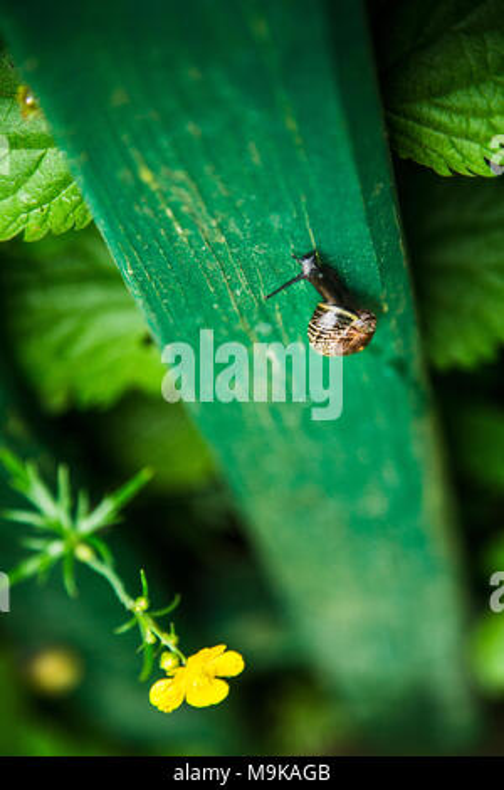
**Question:** Need the yellow flower's length. (Unit: centimetres) A rough figure will do.
**Answer:** 2

**Question:** camera to the yellow flower distance pls
(Unit: centimetres) A rough figure will do.
**Answer:** 18

